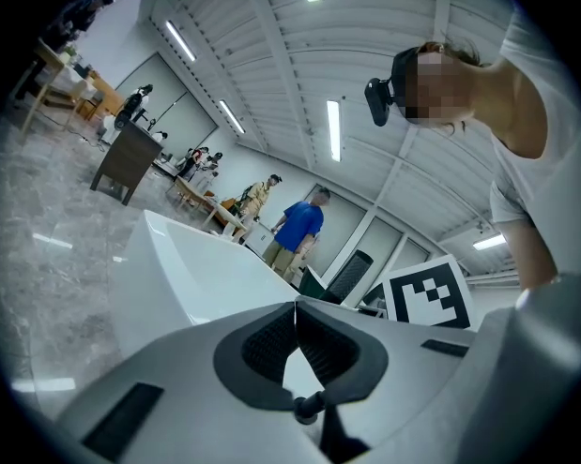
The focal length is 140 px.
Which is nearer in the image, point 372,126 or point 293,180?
point 372,126

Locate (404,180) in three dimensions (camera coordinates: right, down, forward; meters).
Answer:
(2.076, -0.956, 2.093)

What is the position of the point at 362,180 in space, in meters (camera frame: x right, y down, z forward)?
(1.665, -1.201, 2.952)

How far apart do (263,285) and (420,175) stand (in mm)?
2765

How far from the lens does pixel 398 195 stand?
2497mm

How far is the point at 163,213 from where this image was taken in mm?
1677

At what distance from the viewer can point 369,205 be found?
318.8 centimetres

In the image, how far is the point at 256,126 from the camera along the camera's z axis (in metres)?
3.65

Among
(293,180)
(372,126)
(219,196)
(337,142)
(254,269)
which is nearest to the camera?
(254,269)

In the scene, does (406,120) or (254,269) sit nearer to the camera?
(254,269)

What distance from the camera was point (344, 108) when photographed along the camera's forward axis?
66.99 inches

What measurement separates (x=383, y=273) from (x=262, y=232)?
9.295 ft

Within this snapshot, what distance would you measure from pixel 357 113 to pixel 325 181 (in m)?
2.08

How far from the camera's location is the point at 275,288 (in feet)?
2.81

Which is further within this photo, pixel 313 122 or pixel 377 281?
pixel 377 281

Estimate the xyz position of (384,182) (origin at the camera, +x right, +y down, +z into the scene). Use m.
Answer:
(1.937, -1.038, 2.521)

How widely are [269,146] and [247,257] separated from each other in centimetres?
464.1

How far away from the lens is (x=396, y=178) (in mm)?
2189

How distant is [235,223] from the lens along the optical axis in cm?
99.9

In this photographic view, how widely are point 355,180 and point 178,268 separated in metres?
3.67

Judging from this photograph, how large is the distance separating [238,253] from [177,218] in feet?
6.04

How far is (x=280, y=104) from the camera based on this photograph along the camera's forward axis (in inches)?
94.65

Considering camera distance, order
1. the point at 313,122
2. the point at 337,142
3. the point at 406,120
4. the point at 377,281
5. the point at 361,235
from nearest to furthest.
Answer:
the point at 406,120 < the point at 337,142 < the point at 313,122 < the point at 377,281 < the point at 361,235
